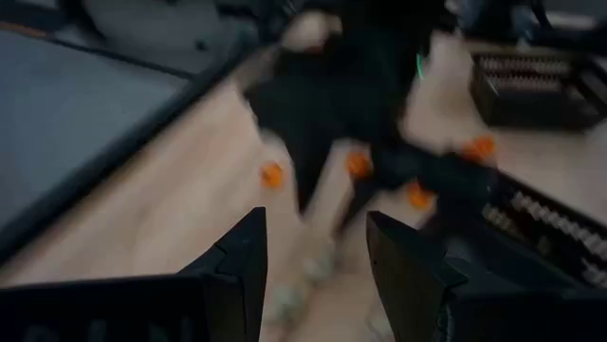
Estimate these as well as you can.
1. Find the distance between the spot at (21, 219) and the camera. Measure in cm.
roughly 27.0 cm
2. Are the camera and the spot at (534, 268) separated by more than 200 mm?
yes
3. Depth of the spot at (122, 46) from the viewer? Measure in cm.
roughly 240.1 cm
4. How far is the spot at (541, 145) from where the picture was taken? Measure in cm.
roughly 36.2 cm
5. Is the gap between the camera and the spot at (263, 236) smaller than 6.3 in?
yes
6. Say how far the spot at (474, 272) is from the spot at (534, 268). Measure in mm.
roughly 250 mm
